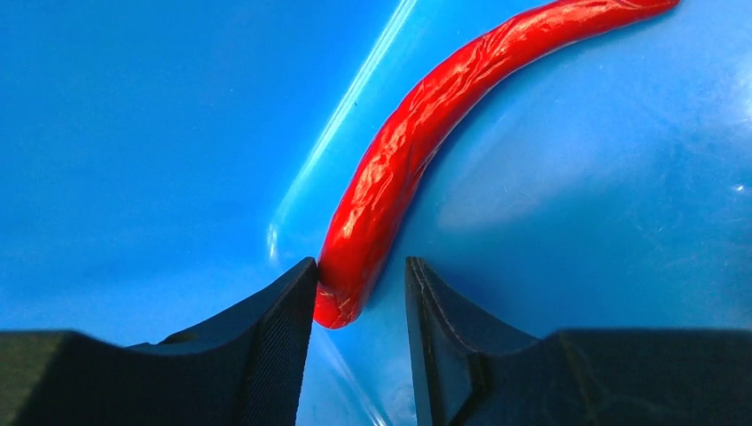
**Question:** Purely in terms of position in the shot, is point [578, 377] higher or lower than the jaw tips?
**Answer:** lower

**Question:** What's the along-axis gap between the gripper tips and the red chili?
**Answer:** approx. 2.8 centimeters

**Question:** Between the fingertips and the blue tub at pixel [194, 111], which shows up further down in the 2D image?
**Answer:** the fingertips

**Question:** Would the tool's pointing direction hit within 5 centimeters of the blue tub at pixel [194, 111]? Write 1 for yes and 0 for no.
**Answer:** 0

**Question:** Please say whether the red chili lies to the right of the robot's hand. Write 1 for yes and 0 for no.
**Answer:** 1

